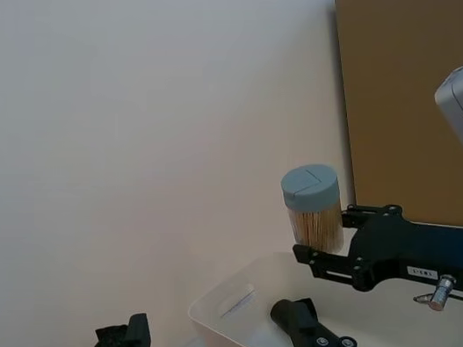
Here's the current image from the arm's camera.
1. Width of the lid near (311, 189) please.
5 centimeters
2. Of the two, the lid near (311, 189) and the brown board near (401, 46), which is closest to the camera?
the lid
